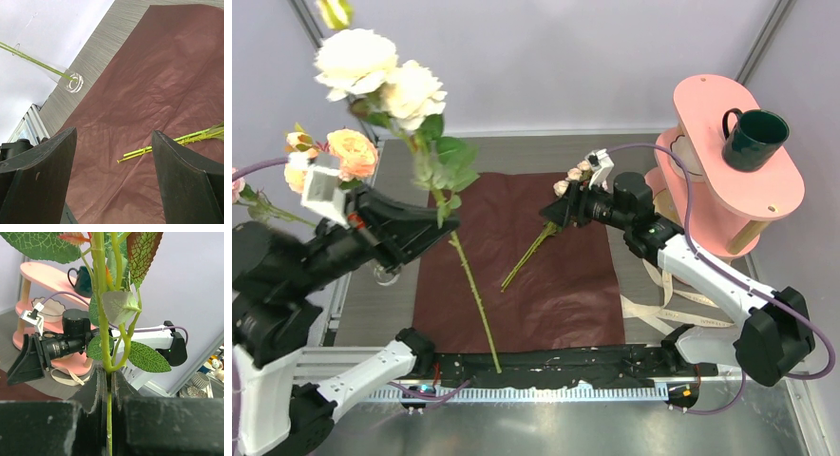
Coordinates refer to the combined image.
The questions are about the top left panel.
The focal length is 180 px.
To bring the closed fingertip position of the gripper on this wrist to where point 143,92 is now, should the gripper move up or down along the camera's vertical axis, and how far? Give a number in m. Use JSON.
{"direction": "up", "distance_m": 0.064}

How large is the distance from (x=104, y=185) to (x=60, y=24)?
0.570 meters

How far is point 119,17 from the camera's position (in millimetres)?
596

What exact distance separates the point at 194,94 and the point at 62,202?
32.5 centimetres

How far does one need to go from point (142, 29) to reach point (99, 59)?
0.538 feet

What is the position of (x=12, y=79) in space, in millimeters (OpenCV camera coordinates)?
(-369, -118, 681)

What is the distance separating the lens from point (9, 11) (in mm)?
569

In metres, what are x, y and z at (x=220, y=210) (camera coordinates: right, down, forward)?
(0.034, 0.031, 0.056)

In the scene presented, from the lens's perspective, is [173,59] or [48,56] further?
[48,56]

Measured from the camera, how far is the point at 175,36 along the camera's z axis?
420 mm

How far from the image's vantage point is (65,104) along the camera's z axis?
2.054ft

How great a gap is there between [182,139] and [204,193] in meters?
0.300

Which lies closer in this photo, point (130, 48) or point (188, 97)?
point (188, 97)

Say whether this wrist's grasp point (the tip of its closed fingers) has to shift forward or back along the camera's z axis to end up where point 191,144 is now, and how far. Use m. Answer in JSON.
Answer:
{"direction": "forward", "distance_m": 0.181}

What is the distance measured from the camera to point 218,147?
0.303 metres

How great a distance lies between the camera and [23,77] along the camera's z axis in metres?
0.697

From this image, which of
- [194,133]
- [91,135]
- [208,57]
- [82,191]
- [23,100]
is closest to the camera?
[194,133]

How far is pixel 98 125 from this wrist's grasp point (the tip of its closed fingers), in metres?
0.343

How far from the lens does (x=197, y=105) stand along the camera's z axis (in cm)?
34.8

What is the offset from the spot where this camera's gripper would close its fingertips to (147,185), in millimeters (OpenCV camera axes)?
(69, 127, 205)

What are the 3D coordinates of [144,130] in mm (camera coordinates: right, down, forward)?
(71, 42, 403)

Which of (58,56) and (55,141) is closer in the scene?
(55,141)

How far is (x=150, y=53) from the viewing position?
0.455 m

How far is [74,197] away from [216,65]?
1.409 ft

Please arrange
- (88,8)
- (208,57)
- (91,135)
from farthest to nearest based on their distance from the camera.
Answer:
1. (88,8)
2. (91,135)
3. (208,57)

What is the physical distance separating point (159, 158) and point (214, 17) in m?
0.386

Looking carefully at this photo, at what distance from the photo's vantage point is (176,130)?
0.357 m
